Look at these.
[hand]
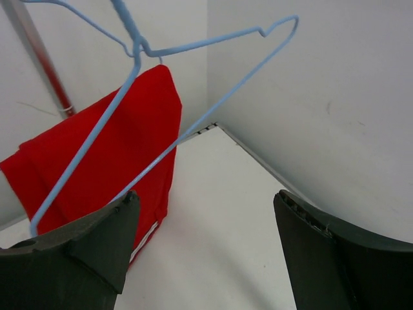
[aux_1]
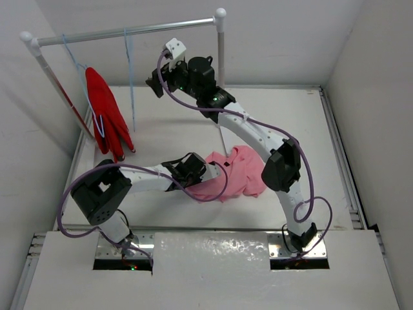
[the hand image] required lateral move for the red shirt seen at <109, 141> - left
